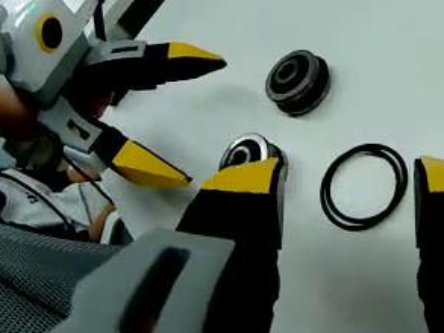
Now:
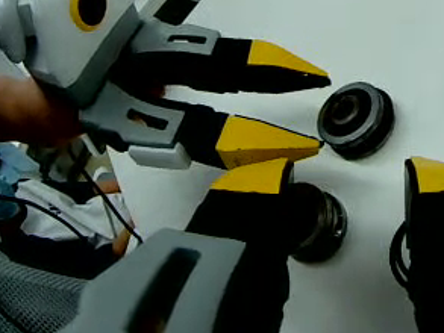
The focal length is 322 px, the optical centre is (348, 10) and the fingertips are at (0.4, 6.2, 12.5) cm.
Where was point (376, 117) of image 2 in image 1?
[311, 77]
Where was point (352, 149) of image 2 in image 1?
[291, 103]
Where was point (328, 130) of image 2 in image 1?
[273, 89]
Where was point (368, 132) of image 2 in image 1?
[305, 89]
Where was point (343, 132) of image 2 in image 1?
[284, 90]
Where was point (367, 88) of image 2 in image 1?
[308, 55]
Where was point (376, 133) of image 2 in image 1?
[312, 91]
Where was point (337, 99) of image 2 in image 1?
[282, 64]
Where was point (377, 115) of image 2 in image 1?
[313, 76]
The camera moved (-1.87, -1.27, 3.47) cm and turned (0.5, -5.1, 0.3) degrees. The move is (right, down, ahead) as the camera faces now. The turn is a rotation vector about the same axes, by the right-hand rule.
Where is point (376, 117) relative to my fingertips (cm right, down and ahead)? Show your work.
In image 1: (311, 77)
Lens distortion: too large to triangulate
Depth: about 15.7 cm
Right of the camera: about 1.4 cm
Down from the camera: about 5.4 cm
Offset = (right, down, depth) - fingertips = (1.4, 5.4, 15.7) - (0.4, 6.2, 12.5) = (1.0, -0.8, 3.2) cm
Between the fingers? no
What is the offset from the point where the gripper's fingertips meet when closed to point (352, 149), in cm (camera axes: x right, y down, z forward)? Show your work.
In image 1: (291, 103)
Lens distortion: too large to triangulate
Depth: about 15.7 cm
Right of the camera: about 0.2 cm
Down from the camera: about 7.2 cm
Offset = (right, down, depth) - fingertips = (0.2, 7.2, 15.7) - (0.4, 6.2, 12.5) = (-0.2, 1.0, 3.2) cm
Between the fingers? no
